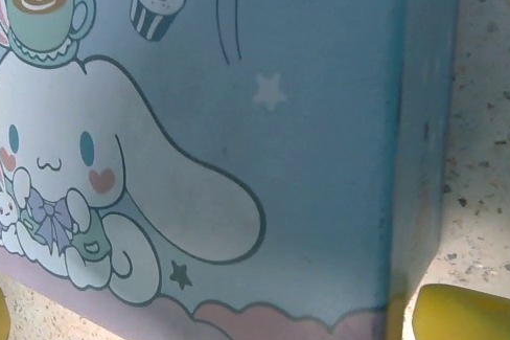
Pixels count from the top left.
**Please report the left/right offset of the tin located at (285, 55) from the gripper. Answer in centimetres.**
1.1 cm to the right

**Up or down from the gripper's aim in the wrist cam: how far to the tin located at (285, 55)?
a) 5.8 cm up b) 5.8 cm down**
a

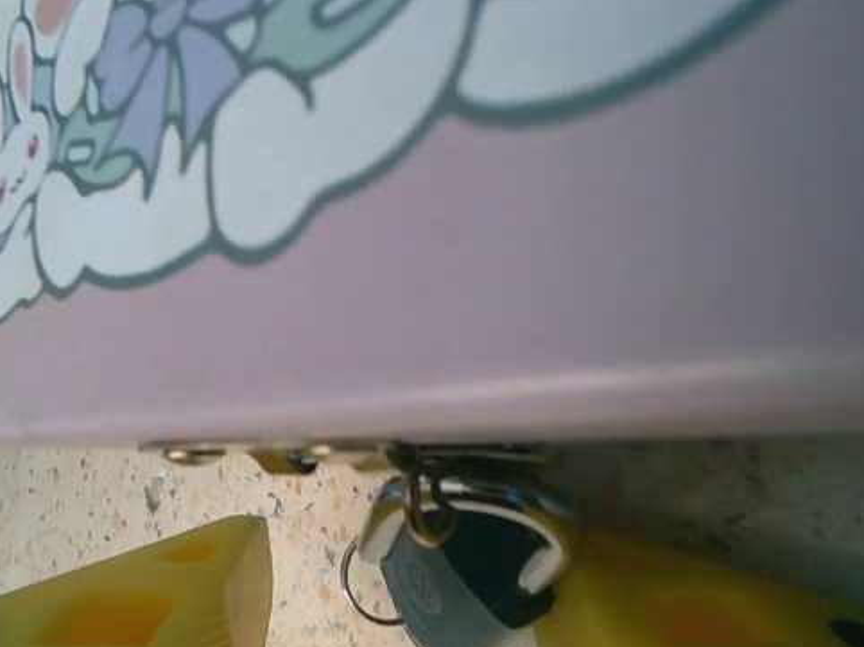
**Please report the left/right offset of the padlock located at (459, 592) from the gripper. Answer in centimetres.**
0.7 cm to the right

